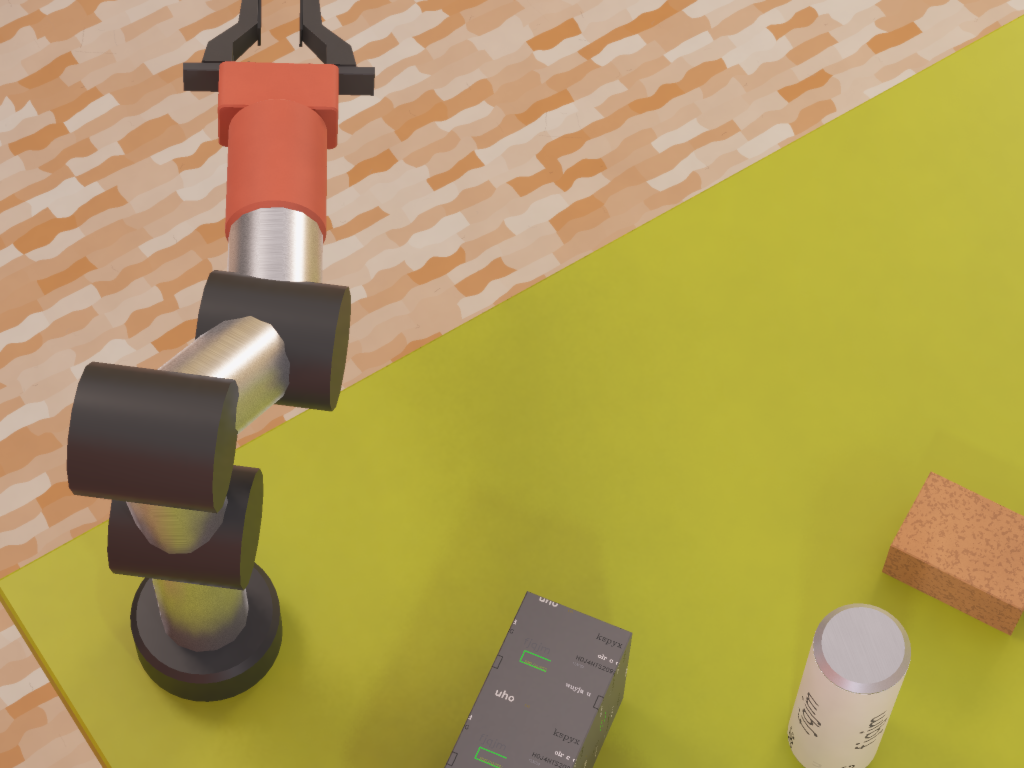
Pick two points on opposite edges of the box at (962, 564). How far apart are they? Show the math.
True size ~ 6.6 cm
Edges: (944, 602), (994, 502)
Size in pixels = sqrt((994 - 944)**2 + (602 - 502)**2) = 112 px
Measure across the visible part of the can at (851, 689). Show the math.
True size ~ 5.1 cm
Edges: (803, 676), (894, 702)
Size in pixels = sqrt((894 - 803)**2 + (702 - 676)**2) = 95 px
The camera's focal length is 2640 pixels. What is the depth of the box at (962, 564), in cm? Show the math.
Depth = focal length * true size / size in pixels = 2640 * 6.6 / 112 = 155.6 cm
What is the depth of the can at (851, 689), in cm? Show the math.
Depth = focal length * true size / size in pixels = 2640 * 5.1 / 95 = 141.7 cm
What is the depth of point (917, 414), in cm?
164.8
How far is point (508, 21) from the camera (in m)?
2.67
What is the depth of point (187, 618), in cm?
148.2
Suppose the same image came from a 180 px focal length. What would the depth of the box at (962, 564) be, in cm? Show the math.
Depth = focal length * true size / size in pixels = 180 * 6.6 / 112 = 10.6 cm
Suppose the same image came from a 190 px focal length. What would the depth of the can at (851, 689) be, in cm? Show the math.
Depth = focal length * true size / size in pixels = 190 * 5.1 / 95 = 10.2 cm
